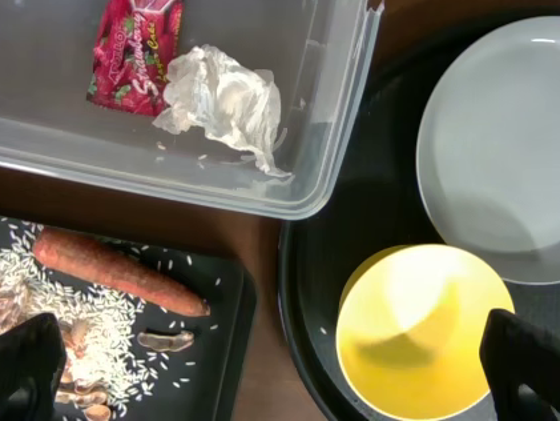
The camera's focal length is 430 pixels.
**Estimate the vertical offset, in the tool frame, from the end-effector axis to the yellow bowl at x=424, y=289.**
14.1 cm down.

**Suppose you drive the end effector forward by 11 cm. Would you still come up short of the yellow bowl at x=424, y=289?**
Yes.

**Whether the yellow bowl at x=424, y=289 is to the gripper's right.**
Yes.

